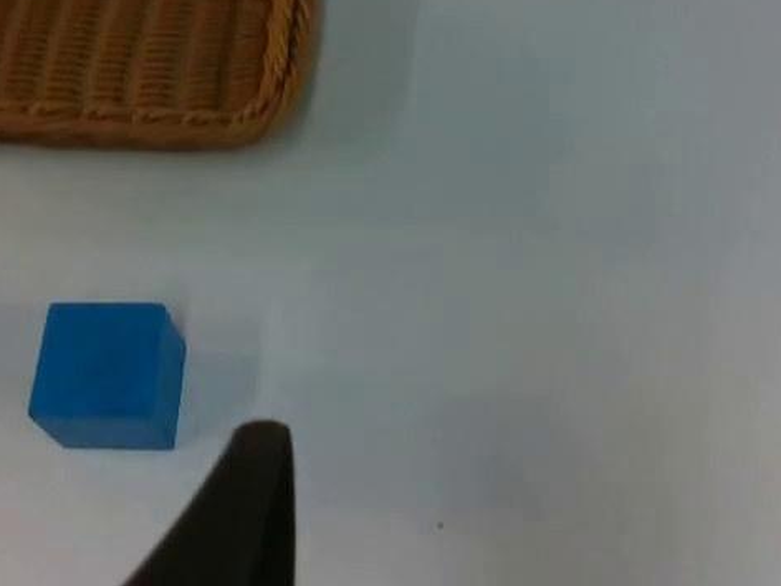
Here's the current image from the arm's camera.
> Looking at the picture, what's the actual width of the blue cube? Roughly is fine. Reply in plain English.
The width across the blue cube works out to 6 centimetres.
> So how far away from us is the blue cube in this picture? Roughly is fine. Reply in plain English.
The scene depth at the blue cube is 40 centimetres.
